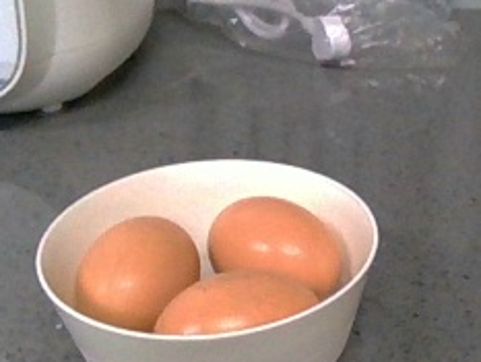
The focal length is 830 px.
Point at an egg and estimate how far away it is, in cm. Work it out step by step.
Location: (261, 232)
Opposite edges: (212, 226), (344, 258)
Apparent size = √((344 − 212)² + (258 − 226)²) = 136 px
True size ≈ 5.1 cm
Distance = focal length × true size ÷ apparent size = 830 × 5.1 ÷ 136 = 31.1 cm
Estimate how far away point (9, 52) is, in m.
0.44
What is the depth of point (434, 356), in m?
0.30
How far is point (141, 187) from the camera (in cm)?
31.9
